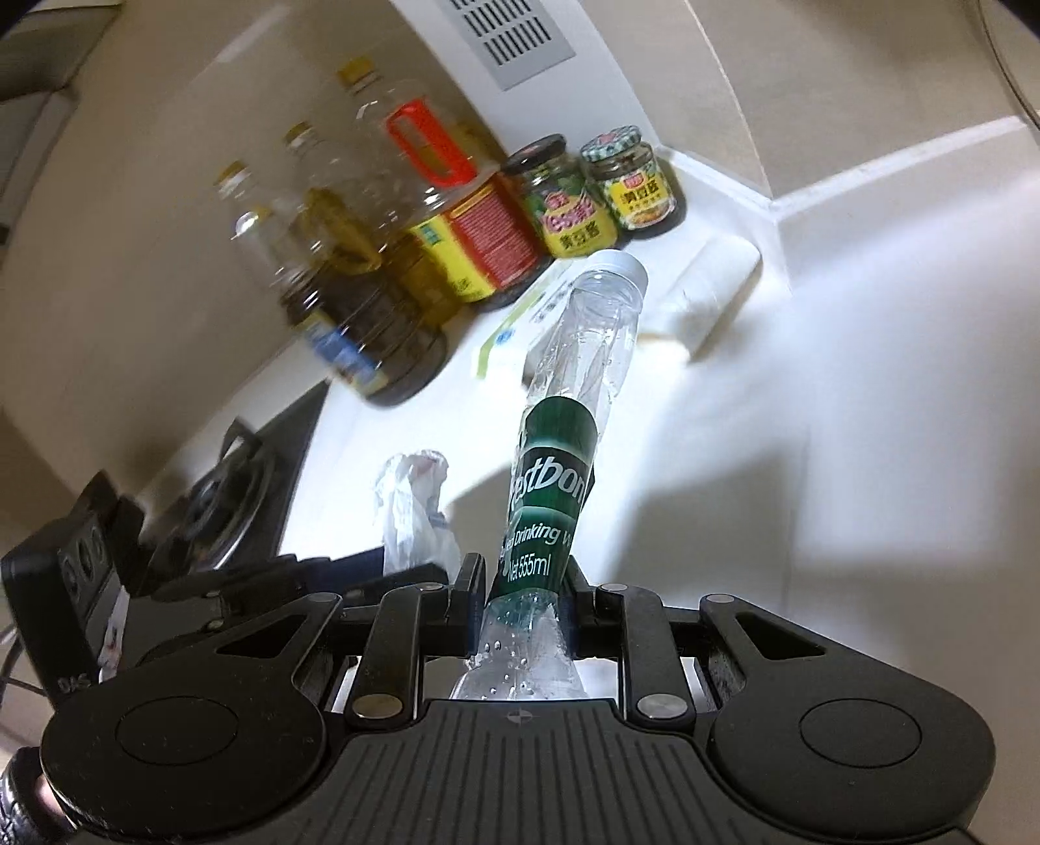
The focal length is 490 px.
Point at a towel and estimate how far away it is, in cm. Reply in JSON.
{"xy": [413, 507], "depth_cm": 23.1}
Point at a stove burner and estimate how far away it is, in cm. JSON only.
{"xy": [215, 507], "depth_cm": 49.5}
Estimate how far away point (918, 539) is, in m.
0.149
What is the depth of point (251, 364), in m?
0.716
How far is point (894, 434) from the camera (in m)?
0.182
